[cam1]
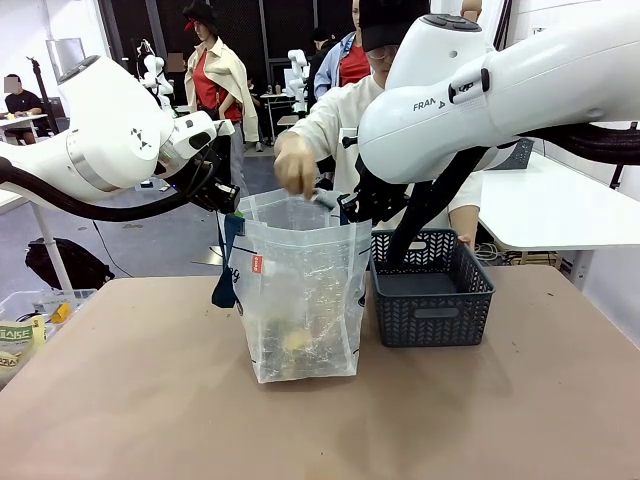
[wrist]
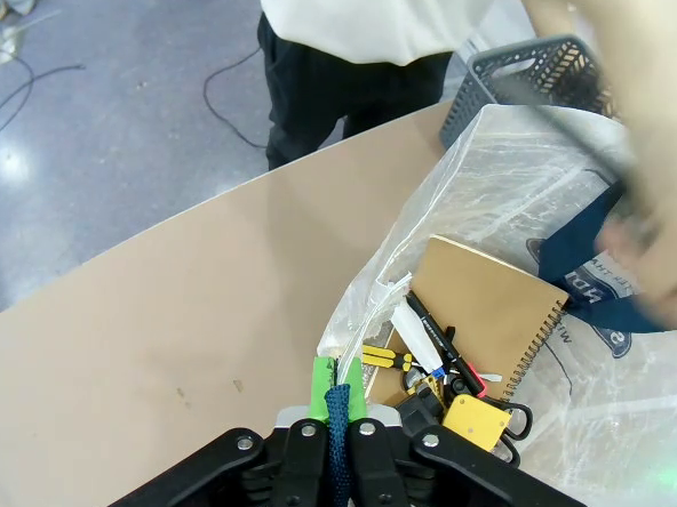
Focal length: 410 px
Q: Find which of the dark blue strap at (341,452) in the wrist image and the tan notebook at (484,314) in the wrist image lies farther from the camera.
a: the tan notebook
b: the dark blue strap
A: a
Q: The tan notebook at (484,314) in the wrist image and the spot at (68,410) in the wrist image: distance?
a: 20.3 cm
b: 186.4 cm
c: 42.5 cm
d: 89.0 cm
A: c
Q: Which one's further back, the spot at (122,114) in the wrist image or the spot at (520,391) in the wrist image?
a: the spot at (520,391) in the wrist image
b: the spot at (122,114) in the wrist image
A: b
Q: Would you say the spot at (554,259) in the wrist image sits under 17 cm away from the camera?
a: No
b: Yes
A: a
